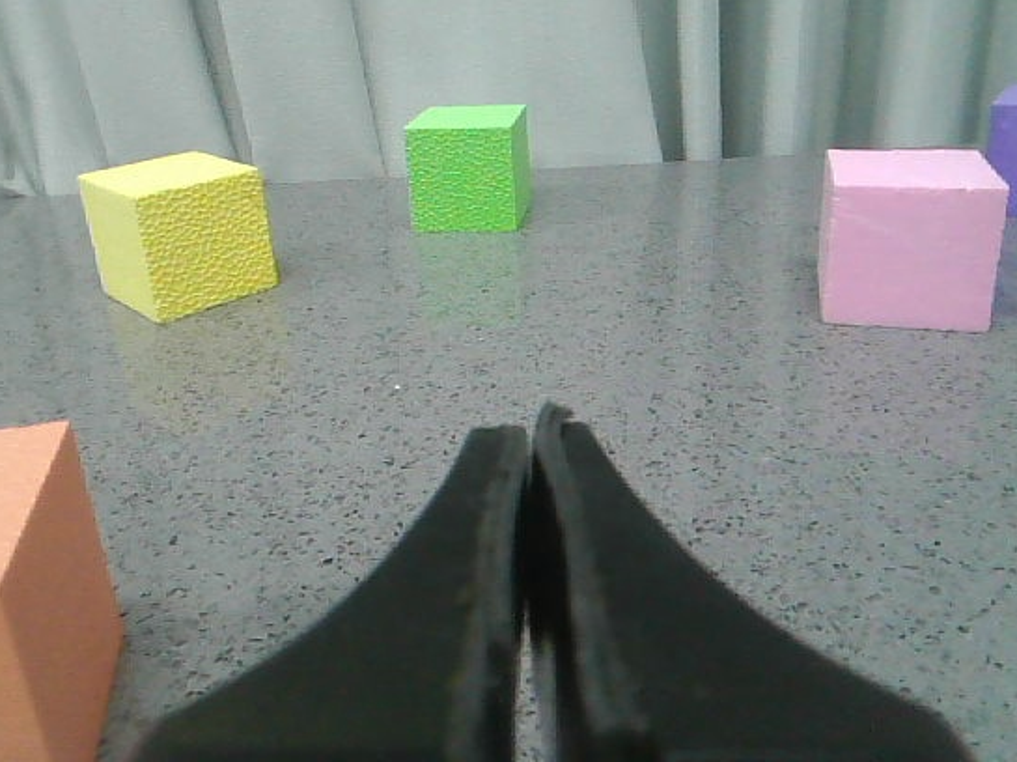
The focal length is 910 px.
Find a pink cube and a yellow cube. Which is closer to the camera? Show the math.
Pink cube: at (913, 219), depth ≈ 35.5 cm
Yellow cube: at (180, 221), depth ≈ 40.8 cm
Comparison: 35.5 < 40.8
Closer to the camera: pink cube
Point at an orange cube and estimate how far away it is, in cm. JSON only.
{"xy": [27, 632], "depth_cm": 16.6}
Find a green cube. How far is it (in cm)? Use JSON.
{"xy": [465, 150], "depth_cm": 49.9}
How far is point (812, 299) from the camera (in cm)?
40.4
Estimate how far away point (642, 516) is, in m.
0.09
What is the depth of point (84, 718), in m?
0.19
